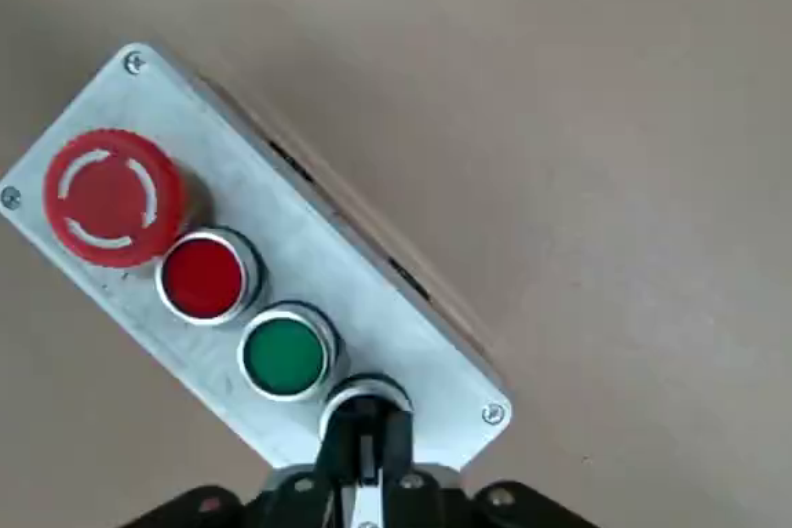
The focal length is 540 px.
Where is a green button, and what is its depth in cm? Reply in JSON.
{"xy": [284, 356], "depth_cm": 15.7}
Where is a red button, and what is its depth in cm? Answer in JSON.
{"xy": [112, 189], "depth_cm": 14.5}
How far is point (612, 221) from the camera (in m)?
0.227
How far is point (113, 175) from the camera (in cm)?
14.5
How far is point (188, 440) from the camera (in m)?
0.246
